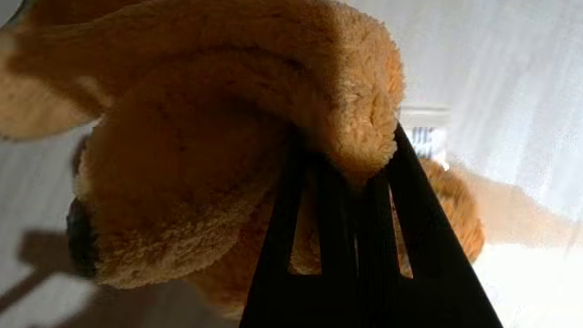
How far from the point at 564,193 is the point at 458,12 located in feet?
0.29

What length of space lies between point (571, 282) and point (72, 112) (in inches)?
8.34

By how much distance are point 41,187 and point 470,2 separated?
7.33 inches

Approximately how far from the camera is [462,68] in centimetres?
20.8

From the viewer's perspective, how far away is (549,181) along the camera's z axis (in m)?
0.22

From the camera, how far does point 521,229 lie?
0.22 meters

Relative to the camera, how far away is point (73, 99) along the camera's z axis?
16.7cm

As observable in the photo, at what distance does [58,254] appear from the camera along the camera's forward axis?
8.35 inches

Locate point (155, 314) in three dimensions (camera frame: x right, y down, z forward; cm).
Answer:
(-5.6, 6.2, 21.7)

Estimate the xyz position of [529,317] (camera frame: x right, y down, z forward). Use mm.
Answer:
(103, 66, 225)

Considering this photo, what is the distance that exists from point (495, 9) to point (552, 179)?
0.07 m

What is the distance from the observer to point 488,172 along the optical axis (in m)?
0.21

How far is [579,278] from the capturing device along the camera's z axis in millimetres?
224

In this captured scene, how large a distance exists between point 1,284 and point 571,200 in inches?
9.37

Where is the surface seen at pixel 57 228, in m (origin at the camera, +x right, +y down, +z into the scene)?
(-0.094, 0.026, 0.210)

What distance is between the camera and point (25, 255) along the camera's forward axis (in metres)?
0.21

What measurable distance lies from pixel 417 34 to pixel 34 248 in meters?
0.18

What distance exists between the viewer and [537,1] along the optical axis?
20.6cm
